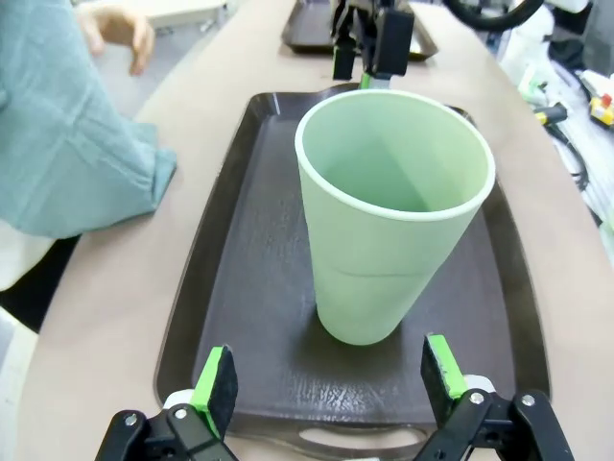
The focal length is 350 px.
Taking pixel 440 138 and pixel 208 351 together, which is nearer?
pixel 440 138

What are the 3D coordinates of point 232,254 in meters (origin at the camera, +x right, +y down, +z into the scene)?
(-0.065, 0.017, 0.301)

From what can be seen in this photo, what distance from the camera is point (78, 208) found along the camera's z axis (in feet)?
0.928

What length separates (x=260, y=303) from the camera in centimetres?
27.3

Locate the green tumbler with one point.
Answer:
(393,210)

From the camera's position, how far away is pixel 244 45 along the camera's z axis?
0.596 metres

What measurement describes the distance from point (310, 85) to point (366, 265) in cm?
41.3

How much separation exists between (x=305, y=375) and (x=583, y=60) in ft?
8.837

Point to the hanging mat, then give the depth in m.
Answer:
[68, 143], 0.239 m

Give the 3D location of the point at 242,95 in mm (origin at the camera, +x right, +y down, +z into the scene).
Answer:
(-94, -203, 473)

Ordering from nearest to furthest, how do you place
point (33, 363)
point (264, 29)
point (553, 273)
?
point (33, 363) → point (553, 273) → point (264, 29)

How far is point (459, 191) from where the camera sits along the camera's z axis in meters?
0.169

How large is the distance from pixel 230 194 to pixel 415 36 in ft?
1.826

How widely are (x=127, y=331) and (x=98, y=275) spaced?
7.2cm

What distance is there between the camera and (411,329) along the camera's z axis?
257 mm

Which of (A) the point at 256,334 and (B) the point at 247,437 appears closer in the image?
(B) the point at 247,437

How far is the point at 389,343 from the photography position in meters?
0.251

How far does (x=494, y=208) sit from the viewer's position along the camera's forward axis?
0.317m

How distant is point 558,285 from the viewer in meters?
0.280
